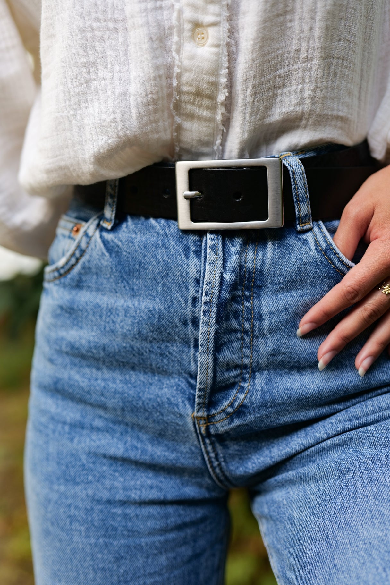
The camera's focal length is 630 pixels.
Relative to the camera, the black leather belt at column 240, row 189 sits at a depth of 477 mm.
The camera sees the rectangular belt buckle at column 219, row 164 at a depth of 473 mm.
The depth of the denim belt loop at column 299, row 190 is 484 mm.
